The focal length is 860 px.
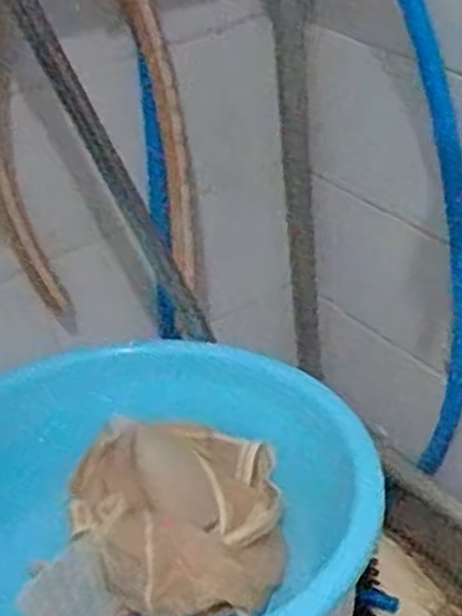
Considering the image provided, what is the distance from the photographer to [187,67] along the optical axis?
77.1 centimetres

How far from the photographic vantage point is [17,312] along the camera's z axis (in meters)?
0.78

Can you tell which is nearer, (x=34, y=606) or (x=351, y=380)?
(x=34, y=606)

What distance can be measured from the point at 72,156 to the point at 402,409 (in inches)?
17.87

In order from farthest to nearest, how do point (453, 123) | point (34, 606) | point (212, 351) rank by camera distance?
point (212, 351) → point (453, 123) → point (34, 606)

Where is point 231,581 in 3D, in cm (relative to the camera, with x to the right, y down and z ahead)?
(0.0, 19.3, 60.2)

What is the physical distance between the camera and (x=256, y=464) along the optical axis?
710 mm

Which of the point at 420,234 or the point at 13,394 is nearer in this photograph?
the point at 13,394

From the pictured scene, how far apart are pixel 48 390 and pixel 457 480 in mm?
409

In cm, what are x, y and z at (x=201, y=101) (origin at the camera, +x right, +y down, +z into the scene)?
(-2.7, -18.9, 79.2)

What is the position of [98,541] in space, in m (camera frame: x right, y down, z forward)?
(-0.094, 0.166, 0.611)

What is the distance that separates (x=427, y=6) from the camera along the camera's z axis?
60.2 centimetres

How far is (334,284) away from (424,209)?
0.16 m

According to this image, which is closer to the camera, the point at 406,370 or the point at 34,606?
the point at 34,606

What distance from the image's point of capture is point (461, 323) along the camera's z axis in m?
0.75

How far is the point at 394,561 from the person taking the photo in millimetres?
995

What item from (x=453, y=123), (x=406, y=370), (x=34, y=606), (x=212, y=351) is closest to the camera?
(x=34, y=606)

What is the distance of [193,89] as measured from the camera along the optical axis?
782mm

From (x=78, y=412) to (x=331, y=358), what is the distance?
325mm

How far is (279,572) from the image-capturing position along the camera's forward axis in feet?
2.05

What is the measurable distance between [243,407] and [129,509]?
132 mm

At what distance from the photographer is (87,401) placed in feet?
2.38

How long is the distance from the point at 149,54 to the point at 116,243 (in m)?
0.18
